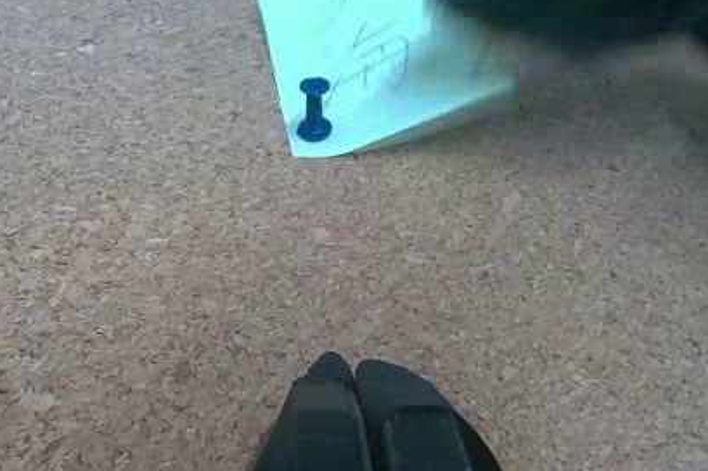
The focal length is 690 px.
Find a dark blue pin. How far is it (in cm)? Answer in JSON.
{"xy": [315, 127], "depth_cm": 15.7}
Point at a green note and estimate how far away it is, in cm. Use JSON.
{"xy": [354, 19], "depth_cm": 18.9}
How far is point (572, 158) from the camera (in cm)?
16.7
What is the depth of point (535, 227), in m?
0.147
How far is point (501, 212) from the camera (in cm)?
14.9
